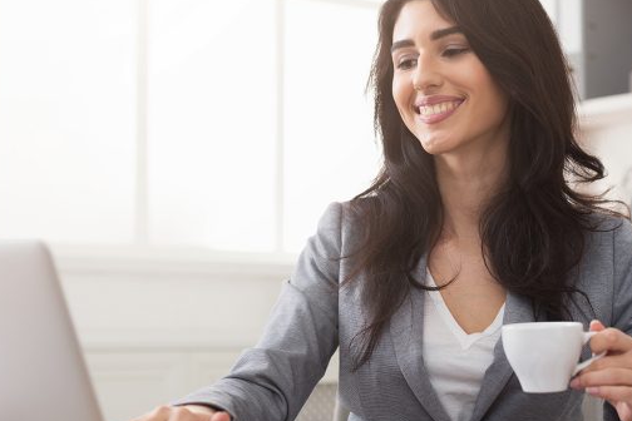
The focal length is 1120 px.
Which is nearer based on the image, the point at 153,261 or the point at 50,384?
the point at 50,384

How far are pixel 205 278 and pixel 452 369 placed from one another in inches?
64.1

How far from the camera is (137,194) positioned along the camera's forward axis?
10.6 ft

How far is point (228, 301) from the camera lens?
321cm

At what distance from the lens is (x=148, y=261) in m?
3.04

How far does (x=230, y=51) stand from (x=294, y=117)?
0.30 meters

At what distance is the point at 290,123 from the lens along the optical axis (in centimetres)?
356

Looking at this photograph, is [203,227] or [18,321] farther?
[203,227]

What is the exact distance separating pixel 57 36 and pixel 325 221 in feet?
5.24

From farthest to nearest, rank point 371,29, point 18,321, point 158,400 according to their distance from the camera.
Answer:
point 371,29 > point 158,400 > point 18,321

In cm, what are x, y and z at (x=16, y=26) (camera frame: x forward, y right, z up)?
(310, -81, 50)

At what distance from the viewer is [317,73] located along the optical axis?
11.9 feet

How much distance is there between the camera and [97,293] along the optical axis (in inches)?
117

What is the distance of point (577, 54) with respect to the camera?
10.3 feet

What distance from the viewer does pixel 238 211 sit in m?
3.45

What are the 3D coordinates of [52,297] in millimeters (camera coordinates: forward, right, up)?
(890, -207, -69)

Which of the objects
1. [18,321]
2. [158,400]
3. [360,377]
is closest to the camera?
[18,321]

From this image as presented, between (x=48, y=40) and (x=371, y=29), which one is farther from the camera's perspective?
(x=371, y=29)

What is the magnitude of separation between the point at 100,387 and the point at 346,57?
1.41m

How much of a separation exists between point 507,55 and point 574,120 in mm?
225

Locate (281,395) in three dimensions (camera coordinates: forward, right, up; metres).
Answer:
(1.52, -0.05, -0.25)

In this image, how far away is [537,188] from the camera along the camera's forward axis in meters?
1.82

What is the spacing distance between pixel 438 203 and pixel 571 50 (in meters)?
1.49
